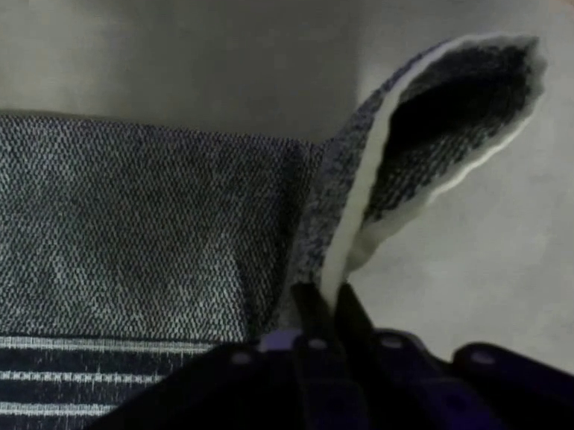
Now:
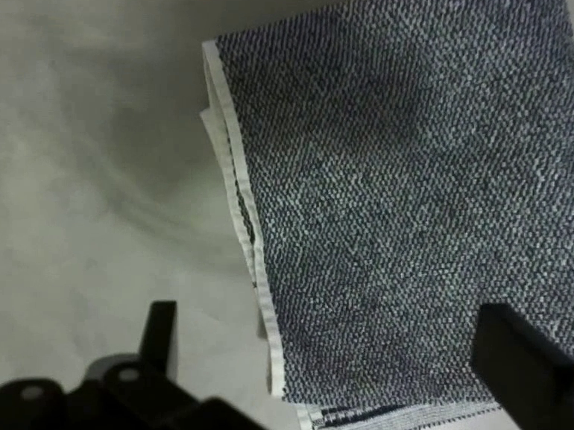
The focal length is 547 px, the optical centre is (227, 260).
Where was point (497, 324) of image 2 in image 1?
on the gripper
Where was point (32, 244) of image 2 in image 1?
out of view
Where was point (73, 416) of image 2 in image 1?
on the gripper
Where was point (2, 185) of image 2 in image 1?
out of view
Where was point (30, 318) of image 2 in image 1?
out of view
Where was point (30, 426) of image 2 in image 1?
on the gripper
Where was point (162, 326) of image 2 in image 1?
on the gripper
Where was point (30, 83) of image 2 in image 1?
out of view
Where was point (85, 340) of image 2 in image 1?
out of view
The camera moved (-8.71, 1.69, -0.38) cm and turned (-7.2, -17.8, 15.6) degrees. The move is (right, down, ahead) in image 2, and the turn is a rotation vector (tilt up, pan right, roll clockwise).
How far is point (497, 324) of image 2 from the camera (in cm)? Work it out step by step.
Same point in image 1: it moves with the camera, so can't triangulate
Estimated depth ≈ 14.8 cm
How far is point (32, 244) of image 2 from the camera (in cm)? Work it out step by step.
Same point in image 1: out of view, so can't triangulate
Estimated depth ≈ 39.0 cm
